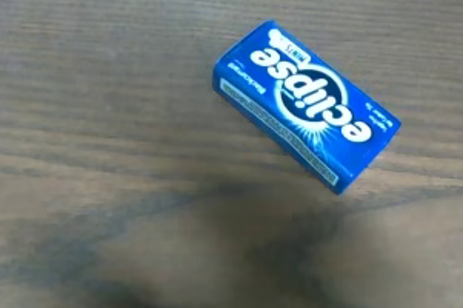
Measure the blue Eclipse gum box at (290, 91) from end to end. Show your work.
Actual size ≈ 7.7 cm
Endpoints: (236, 44), (372, 161)
Apparent size = sqrt((372 - 236)^2 + (161 - 44)^2) = 179 px
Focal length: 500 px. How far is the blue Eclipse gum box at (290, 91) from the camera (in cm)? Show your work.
Depth = focal length * actual size / apparent size = 500 * 7.7 / 179 = 21.5 cm
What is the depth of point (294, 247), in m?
0.210
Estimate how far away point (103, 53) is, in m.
0.238
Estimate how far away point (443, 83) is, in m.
0.246
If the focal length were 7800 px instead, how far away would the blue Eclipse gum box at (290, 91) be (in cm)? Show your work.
Depth = focal length * actual size / apparent size = 7800 * 7.7 / 179 = 335.5 cm
